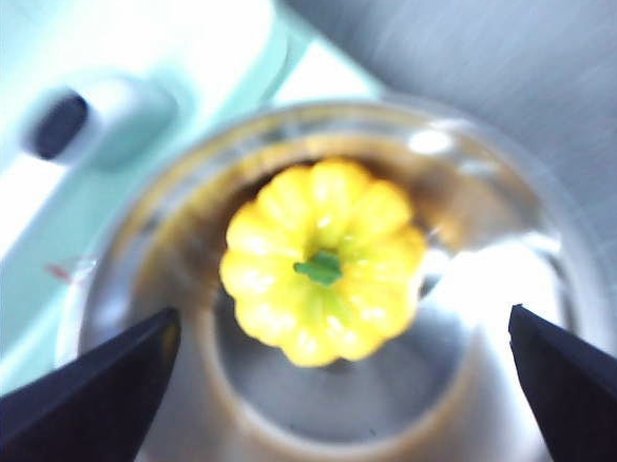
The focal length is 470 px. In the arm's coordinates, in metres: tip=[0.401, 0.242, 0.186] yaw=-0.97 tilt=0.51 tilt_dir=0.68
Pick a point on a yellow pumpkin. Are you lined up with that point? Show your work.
Yellow pumpkin: at (322, 262)
Going straight down, the gripper lands at: (351, 308)
Offset right in the picture ≈ -0.010 m
Offset up in the picture ≈ 0.016 m
Picture right, in the arm's axes = (cos(yaw), sin(yaw)) = (cos(-0.97), sin(-0.97)) = (0.565, -0.825)
Picture up, in the arm's axes = (-sin(yaw), cos(yaw)) = (0.825, 0.565)
Move = offset right × picture right + offset up × picture up = -0.010 × (0.565, -0.825) + 0.016 × (0.825, 0.565) = (0.008, 0.017) m
Goal = tip + move = (0.401, 0.242) + (0.008, 0.017) = (0.409, 0.259) m
Length of the move = √(0.008² + 0.017²) = 0.019 m
Lined up (within 0.02 m)? 0.019 < 0.02, so yes
